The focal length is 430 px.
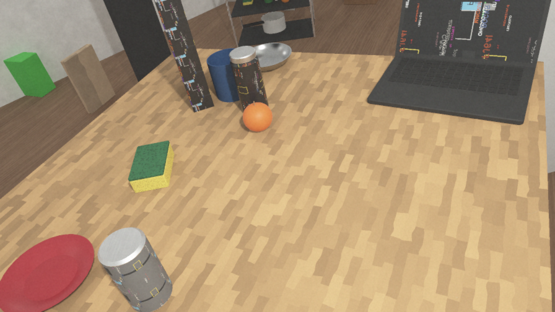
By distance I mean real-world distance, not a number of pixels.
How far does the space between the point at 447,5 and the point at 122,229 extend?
848 millimetres

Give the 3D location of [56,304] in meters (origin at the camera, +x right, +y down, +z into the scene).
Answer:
(-0.347, 0.234, 0.670)

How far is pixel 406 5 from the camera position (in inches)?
40.51

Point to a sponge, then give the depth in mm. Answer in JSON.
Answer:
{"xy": [152, 166], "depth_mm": 841}

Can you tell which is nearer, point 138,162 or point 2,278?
point 2,278

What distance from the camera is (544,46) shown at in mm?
1276

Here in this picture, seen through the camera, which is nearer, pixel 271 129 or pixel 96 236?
pixel 96 236

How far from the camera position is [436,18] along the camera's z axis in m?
1.001

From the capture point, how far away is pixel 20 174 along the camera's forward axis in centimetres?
225.4

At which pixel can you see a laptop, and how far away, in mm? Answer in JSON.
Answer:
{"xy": [465, 58], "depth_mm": 987}

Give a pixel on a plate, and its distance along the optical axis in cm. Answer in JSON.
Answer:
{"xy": [46, 273], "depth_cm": 71.8}

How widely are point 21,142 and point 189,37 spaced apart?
2.061 m

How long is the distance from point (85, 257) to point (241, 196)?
0.928 ft

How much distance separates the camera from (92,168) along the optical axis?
3.081 feet

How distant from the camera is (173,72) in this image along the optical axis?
1.237m

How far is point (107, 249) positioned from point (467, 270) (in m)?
0.494

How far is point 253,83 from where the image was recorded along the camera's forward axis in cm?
93.2

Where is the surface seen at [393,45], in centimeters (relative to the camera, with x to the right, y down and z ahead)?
(71.3, -68.2, 263.7)

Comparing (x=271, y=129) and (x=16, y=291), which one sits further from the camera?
(x=271, y=129)

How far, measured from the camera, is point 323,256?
65.3 cm

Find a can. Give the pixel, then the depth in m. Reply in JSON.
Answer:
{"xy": [135, 269], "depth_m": 0.570}
